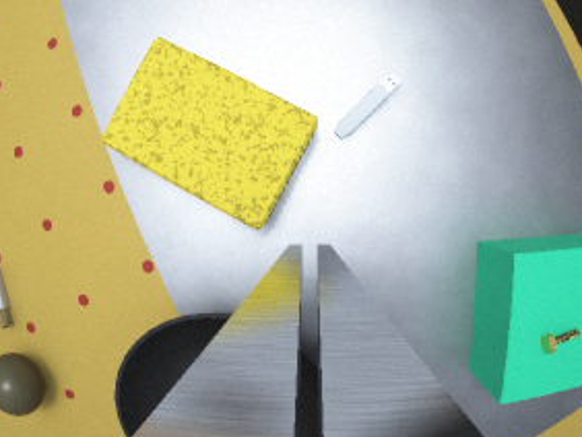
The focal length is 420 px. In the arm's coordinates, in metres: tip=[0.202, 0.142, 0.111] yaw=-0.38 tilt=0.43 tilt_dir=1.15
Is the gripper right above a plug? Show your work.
Plug: pixel (366, 106)
Going straight down, the gripper lands at: (306, 221)
Error right in the picture: about 0.036 m
Error up in the picture: about 0.070 m
Picture right, in the arm's axes = (cos(yaw), sin(yaw)) = (cos(-0.38), sin(-0.38)) = (0.929, -0.371)
Picture up, in the arm's axes = (-sin(yaw), cos(yaw)) = (0.371, 0.929)
Move = error right * picture right + error up * picture up = 0.036 * (0.929, -0.371) + 0.070 * (0.371, 0.929) = (0.059, 0.052) m
Target = tip + move = (0.202, 0.142) + (0.059, 0.052) = (0.261, 0.194) m
Length of the move = sqrt(0.059^2 + 0.052^2) = 0.079 m
Lined up (within 0.02 m)? 0.079 >= 0.02, so no
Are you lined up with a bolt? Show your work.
Bolt: pixel (550, 341)
Going straight down, the gripper lands at: (306, 221)
Error right in the picture: about 0.135 m
Error up in the picture: about -0.063 m
Picture right, in the arm's axes = (cos(yaw), sin(yaw)) = (cos(-0.38), sin(-0.38)) = (0.929, -0.371)
Picture up, in the arm's axes = (-sin(yaw), cos(yaw)) = (0.371, 0.929)
Move = error right * picture right + error up * picture up = 0.135 * (0.929, -0.371) + (-0.063) * (0.371, 0.929) = (0.102, -0.109) m
Target = tip + move = (0.202, 0.142) + (0.102, -0.109) = (0.304, 0.033) m
Length of the move = sqrt(0.102^2 + (-0.109)^2) = 0.149 m
Lined up (within 0.02 m)? 0.149 >= 0.02, so no
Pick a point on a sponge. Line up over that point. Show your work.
Sponge: pixel (211, 132)
Going straight down, the gripper lands at: (306, 221)
Error right in the picture: about -0.053 m
Error up in the picture: about 0.052 m
Picture right, in the arm's axes = (cos(yaw), sin(yaw)) = (cos(-0.38), sin(-0.38)) = (0.929, -0.371)
Picture up, in the arm's axes = (-sin(yaw), cos(yaw)) = (0.371, 0.929)
Move = error right * picture right + error up * picture up = -0.053 * (0.929, -0.371) + 0.052 * (0.371, 0.929) = (-0.030, 0.068) m
Target = tip + move = (0.202, 0.142) + (-0.030, 0.068) = (0.172, 0.210) m
Length of the move = sqrt((-0.030)^2 + 0.068^2) = 0.074 m
Lined up before moving (within 0.02 m)? 0.074 >= 0.02, so no
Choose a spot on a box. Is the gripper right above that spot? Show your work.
Box: pixel (550, 306)
Going straight down, the gripper lands at: (306, 221)
Error right in the picture: about 0.139 m
Error up in the picture: about -0.046 m
Picture right, in the arm's axes = (cos(yaw), sin(yaw)) = (cos(-0.38), sin(-0.38)) = (0.929, -0.371)
Picture up, in the arm's axes = (-sin(yaw), cos(yaw)) = (0.371, 0.929)
Move = error right * picture right + error up * picture up = 0.139 * (0.929, -0.371) + (-0.046) * (0.371, 0.929) = (0.112, -0.094) m
Target = tip + move = (0.202, 0.142) + (0.112, -0.094) = (0.314, 0.048) m
Length of the move = sqrt(0.112^2 + (-0.094)^2) = 0.146 m
Lined up (within 0.02 m)? 0.146 >= 0.02, so no
